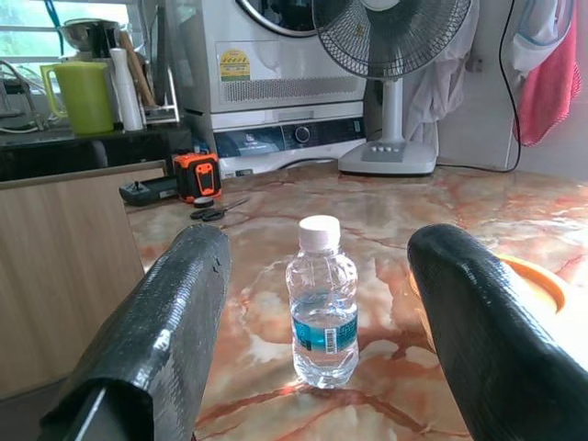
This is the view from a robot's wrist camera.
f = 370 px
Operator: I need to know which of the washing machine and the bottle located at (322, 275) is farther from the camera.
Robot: the washing machine
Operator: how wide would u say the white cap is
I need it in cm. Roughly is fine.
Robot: ~3 cm
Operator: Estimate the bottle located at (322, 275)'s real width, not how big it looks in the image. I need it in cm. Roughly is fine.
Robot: ~5 cm
